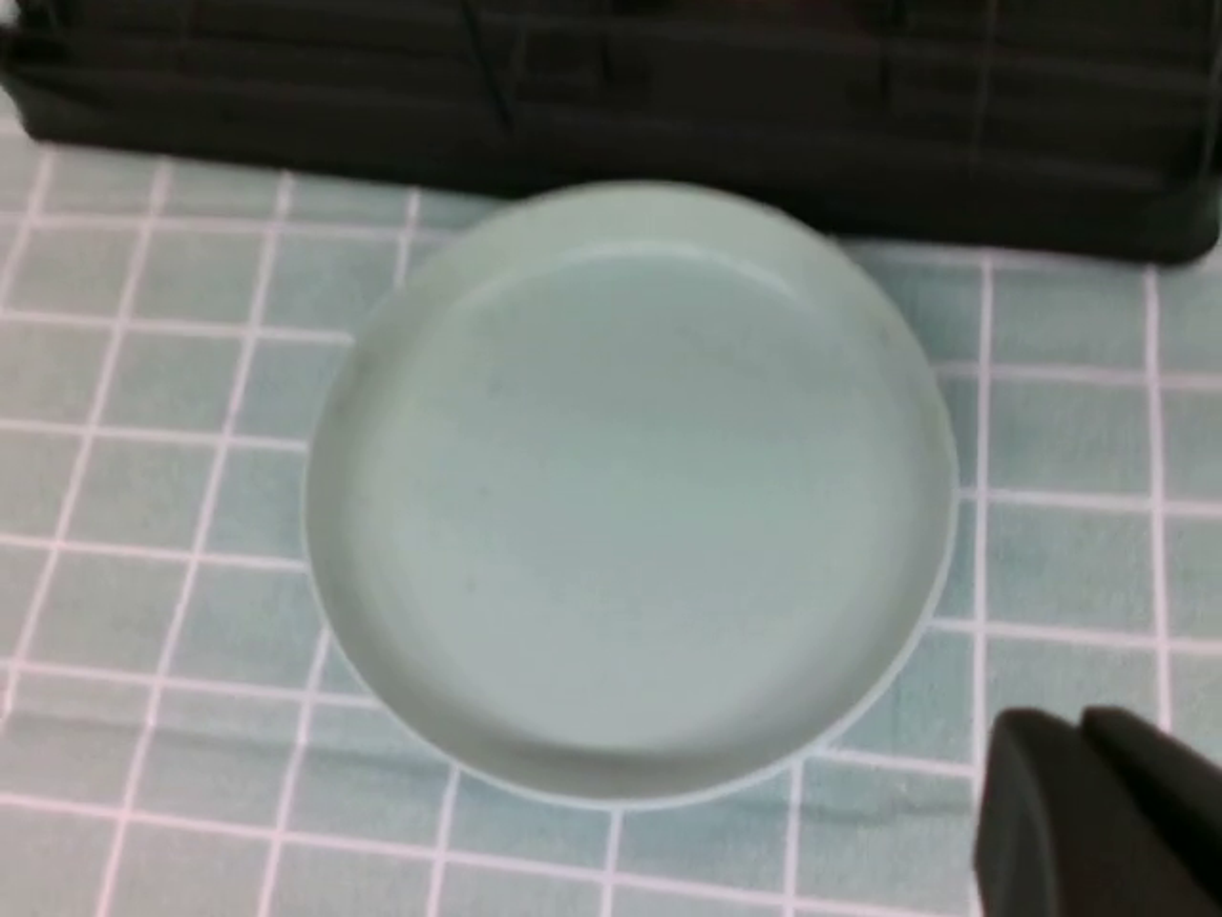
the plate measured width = 20 cm
